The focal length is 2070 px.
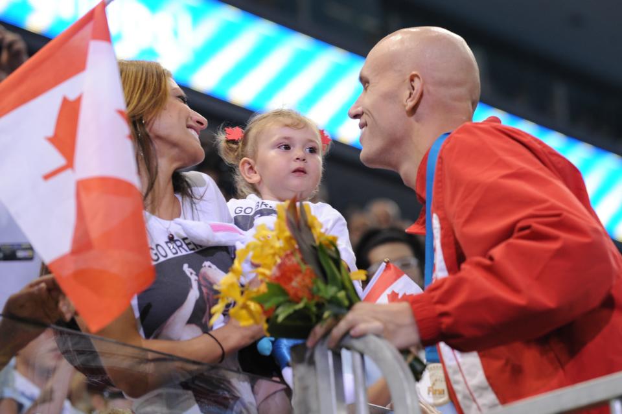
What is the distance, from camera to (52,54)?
17.5ft

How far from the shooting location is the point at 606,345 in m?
4.66

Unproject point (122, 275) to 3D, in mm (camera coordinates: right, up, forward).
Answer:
(-405, -147, 4445)

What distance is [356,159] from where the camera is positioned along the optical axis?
18.6 metres

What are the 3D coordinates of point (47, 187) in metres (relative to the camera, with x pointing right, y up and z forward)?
(-0.61, 0.05, 4.80)

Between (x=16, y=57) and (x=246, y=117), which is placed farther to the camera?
(x=246, y=117)

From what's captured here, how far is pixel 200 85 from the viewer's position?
1576cm

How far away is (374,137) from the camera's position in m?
6.17

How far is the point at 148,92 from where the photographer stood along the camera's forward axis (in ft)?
20.3

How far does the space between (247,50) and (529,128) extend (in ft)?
17.5

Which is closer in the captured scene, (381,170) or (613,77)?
(381,170)

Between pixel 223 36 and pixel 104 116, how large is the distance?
1137cm

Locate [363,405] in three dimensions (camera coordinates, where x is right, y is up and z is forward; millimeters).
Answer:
(107, -402, 4203)

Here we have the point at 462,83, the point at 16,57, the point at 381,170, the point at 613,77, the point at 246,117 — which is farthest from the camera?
the point at 613,77

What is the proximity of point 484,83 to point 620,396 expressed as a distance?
18.0 meters

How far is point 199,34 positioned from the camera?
15.8 m

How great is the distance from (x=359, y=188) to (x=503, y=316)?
1823 centimetres

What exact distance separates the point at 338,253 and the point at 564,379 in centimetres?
60

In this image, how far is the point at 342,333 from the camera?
170 inches

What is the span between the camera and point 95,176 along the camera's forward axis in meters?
4.72

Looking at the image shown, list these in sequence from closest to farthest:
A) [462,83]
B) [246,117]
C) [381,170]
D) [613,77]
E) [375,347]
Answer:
1. [375,347]
2. [462,83]
3. [246,117]
4. [381,170]
5. [613,77]

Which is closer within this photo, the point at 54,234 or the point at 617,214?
the point at 54,234

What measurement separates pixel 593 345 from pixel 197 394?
3.06ft
